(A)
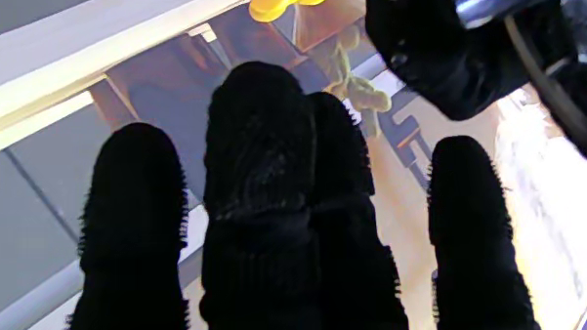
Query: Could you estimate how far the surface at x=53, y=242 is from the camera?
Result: About 0.377 m
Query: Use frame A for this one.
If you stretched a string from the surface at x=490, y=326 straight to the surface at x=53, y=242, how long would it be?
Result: About 0.338 m
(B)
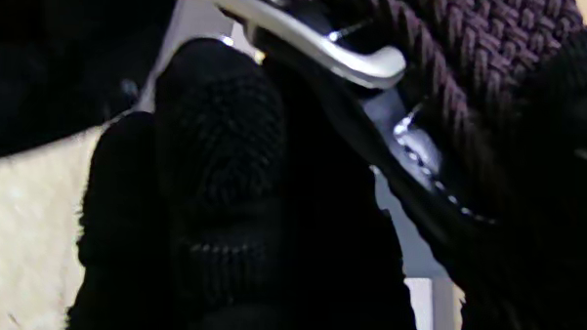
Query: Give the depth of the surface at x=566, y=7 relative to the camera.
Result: About 0.086 m
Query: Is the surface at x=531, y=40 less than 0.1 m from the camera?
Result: Yep
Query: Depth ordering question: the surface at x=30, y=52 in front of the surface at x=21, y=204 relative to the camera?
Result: Yep
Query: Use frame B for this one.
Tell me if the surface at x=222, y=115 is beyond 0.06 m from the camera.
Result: Yep
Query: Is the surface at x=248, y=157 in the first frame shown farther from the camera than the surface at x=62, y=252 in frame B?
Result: Nope
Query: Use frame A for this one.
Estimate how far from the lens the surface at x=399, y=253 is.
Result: About 0.502 m
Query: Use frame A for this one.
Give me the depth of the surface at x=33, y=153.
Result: About 0.383 m
